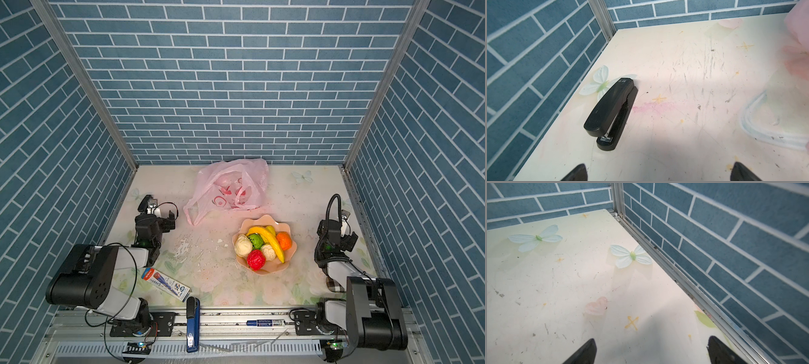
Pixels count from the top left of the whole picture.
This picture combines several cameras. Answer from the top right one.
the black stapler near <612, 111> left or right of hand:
Left.
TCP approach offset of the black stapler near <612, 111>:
10.0 cm.
